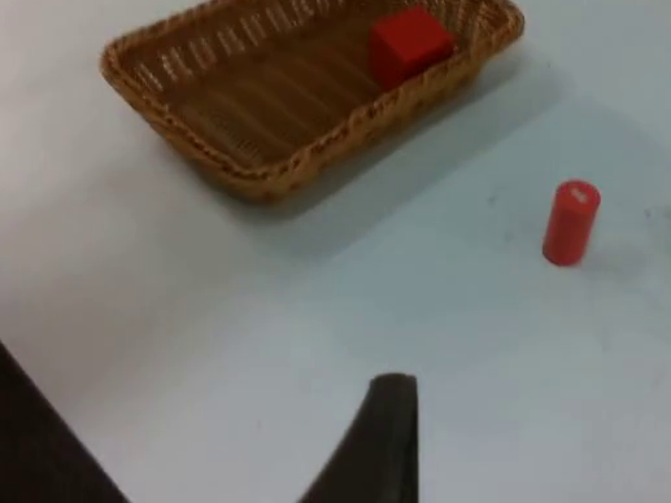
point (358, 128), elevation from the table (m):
0.05
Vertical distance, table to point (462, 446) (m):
0.00
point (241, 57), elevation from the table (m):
0.02
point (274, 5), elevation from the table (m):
0.05
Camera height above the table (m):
0.42
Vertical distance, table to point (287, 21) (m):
0.03
